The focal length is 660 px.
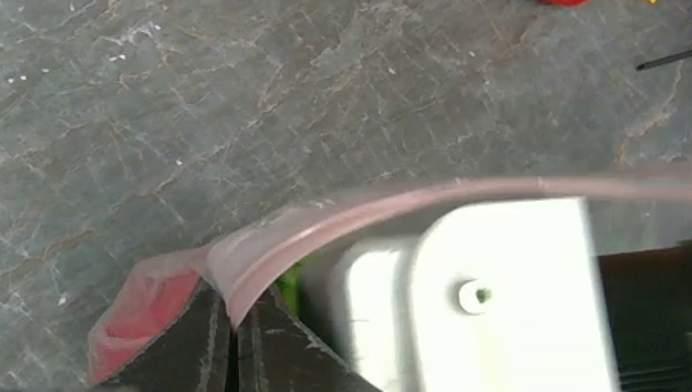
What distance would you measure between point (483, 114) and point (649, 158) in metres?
0.15

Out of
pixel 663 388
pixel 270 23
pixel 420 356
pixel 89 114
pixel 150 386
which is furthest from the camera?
pixel 270 23

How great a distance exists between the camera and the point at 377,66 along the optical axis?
47.0cm

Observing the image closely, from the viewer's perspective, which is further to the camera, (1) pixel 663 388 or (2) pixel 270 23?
(2) pixel 270 23

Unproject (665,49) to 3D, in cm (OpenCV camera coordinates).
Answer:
(26.5, -12.4, 60.0)

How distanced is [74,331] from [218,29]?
0.688ft

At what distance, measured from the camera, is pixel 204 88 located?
1.344ft

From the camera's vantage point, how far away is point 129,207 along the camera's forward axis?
1.216 feet

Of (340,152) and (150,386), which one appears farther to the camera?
(340,152)

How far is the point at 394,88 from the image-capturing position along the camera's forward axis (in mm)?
471

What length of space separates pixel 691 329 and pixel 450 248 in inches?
3.00

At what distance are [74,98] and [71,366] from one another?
0.506ft

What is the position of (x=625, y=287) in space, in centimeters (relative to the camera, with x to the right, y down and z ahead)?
(6.6, 2.2, 17.2)

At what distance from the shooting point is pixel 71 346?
338 mm

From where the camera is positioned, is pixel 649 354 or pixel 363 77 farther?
pixel 363 77

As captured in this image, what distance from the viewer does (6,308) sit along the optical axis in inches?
12.95

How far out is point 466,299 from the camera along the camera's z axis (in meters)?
0.12

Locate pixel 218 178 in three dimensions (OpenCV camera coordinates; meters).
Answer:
(-0.079, -0.011, 0.399)

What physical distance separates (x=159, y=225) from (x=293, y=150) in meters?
0.10

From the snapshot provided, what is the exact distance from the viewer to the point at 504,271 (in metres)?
0.12

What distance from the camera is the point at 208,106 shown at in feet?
1.34

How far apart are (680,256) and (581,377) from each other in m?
0.08

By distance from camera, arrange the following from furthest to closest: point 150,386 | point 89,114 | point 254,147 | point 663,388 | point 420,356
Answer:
point 254,147, point 89,114, point 663,388, point 420,356, point 150,386
